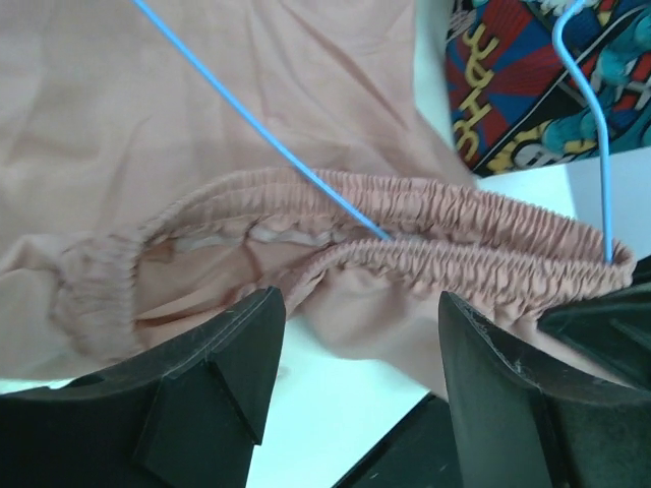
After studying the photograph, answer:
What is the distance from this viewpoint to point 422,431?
41.5 centimetres

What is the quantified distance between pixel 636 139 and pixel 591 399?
332 millimetres

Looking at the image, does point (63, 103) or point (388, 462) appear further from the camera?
point (388, 462)

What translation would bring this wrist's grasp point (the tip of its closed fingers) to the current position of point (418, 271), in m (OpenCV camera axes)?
(0.038, -0.003, 0.084)

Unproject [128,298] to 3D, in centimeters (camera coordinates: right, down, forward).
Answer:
(-9.6, 2.7, 22.7)

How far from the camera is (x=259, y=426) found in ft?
0.41

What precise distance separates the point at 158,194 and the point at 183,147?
35 mm

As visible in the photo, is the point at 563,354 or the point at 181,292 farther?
the point at 181,292

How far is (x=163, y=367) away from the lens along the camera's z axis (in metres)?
0.09

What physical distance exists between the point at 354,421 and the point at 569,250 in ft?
0.76

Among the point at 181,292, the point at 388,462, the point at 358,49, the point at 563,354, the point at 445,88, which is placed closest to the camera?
the point at 563,354

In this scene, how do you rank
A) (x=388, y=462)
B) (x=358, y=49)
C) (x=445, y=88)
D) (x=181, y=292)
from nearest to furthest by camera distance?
(x=181, y=292) < (x=358, y=49) < (x=388, y=462) < (x=445, y=88)

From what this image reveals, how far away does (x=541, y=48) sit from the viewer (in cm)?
32.5

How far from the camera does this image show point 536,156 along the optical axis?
0.38 m

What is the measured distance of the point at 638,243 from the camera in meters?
0.62

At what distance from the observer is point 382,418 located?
1.274 feet

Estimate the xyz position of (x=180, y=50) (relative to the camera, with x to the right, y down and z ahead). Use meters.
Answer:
(-0.092, -0.124, 0.294)

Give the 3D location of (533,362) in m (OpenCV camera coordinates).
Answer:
(0.040, 0.023, 0.081)

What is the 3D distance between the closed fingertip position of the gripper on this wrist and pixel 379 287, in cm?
10.0

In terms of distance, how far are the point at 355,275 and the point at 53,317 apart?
15.2cm

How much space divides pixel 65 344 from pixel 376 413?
0.822 feet

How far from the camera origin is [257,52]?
31.0 cm

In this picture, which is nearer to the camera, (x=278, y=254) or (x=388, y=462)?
(x=278, y=254)

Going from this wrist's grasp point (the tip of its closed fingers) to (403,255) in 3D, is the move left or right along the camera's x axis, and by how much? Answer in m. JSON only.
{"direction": "right", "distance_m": 0.030}

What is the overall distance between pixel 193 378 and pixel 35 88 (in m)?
0.24

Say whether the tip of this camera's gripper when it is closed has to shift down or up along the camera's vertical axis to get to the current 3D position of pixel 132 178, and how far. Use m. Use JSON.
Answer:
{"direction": "up", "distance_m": 0.057}

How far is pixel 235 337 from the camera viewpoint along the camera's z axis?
0.10 metres
